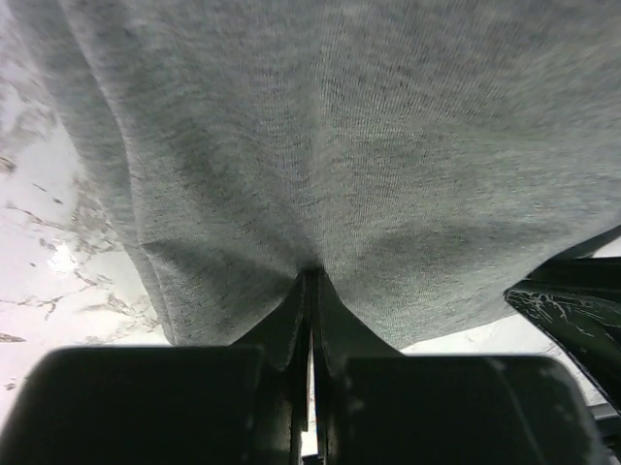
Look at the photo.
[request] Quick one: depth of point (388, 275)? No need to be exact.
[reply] 156 millimetres.
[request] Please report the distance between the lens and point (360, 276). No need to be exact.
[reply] 153 millimetres.
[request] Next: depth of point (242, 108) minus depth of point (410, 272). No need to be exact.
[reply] -56 millimetres.
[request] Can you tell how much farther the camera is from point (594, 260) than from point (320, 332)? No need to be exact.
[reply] 66 millimetres.
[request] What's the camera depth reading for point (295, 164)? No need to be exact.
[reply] 114 millimetres.
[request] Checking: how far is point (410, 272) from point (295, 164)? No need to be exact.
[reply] 73 millimetres.
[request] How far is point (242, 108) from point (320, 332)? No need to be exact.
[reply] 61 millimetres.
